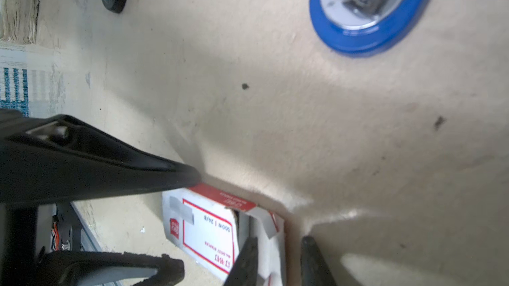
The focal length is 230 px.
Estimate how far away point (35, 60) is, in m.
0.404
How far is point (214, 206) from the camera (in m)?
0.112
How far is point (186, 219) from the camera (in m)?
0.128
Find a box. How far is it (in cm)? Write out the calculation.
Location: (210, 221)
Endpoints: (211, 271), (246, 200)
Size in the image = √((246 − 211)² + (271 − 200)²) = 79 px
Actual size ≈ 4.0 cm
Distance from the camera = focal length × actual size / size in the image = 230 × 4.0 / 79 = 11.6 cm
